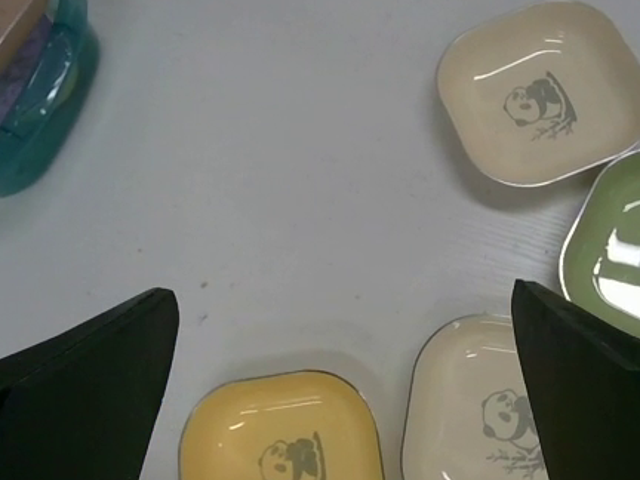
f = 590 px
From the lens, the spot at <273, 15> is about 21.6 inches away.
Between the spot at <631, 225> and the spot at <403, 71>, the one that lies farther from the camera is the spot at <403, 71>.
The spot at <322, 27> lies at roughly 20.8 inches from the camera.
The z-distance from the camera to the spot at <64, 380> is 3.9 inches.
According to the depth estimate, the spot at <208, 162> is 20.5 inches from the camera.
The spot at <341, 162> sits 19.1 inches from the camera.
